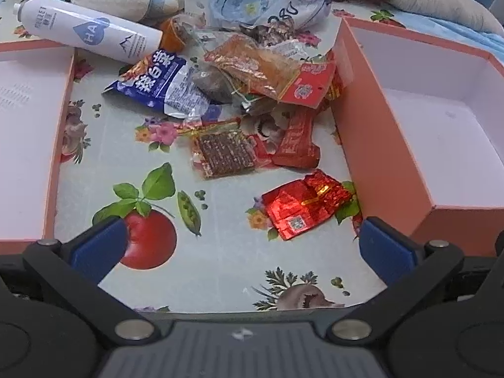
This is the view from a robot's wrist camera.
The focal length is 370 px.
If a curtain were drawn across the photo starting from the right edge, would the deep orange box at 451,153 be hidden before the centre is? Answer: Yes.
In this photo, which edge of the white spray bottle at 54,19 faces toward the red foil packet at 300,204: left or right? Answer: Right.
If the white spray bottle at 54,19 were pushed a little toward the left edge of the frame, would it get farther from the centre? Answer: Yes.
